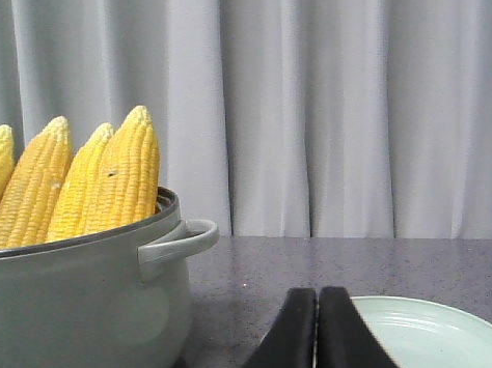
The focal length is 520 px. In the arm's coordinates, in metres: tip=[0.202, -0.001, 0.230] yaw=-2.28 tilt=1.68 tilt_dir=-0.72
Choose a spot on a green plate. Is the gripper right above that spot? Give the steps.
Green plate: pixel (455, 359)
Spot straight below the gripper: below the picture
Error right in the picture ≈ 0.108 m
Error up in the picture ≈ 0.244 m
Picture right, in the arm's axes = (cos(yaw), sin(yaw)) = (cos(-2.28), sin(-2.28)) = (-0.651, -0.759)
Picture up, in the arm's axes = (-sin(yaw), cos(yaw)) = (0.759, -0.651)
Move = error right · picture right + error up · picture up = 0.108 · (-0.651, -0.759) + 0.244 · (0.759, -0.651) = (0.115, -0.241) m
Goal = tip + move = (0.202, -0.001) + (0.115, -0.241) = (0.317, -0.242) m
Length of the move = √(0.115² + (-0.241)²) = 0.267 m
Lined up (within 0.02 m)? 0.267 ≥ 0.02, so no
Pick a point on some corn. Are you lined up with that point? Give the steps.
Corn: pixel (91, 177)
Spot straight below the gripper: below the picture
Error right in the picture ≈ -0.180 m
Error up in the picture ≈ 0.312 m
Picture right, in the arm's axes = (cos(yaw), sin(yaw)) = (cos(-2.28), sin(-2.28)) = (-0.651, -0.759)
Picture up, in the arm's axes = (-sin(yaw), cos(yaw)) = (0.759, -0.651)
Move = error right · picture right + error up · picture up = -0.180 · (-0.651, -0.759) + 0.312 · (0.759, -0.651) = (0.354, -0.066) m
Goal = tip + move = (0.202, -0.001) + (0.354, -0.066) = (0.556, -0.067) m
Length of the move = √(0.354² + (-0.066)²) = 0.360 m
Lined up (within 0.02 m)? 0.360 ≥ 0.02, so no
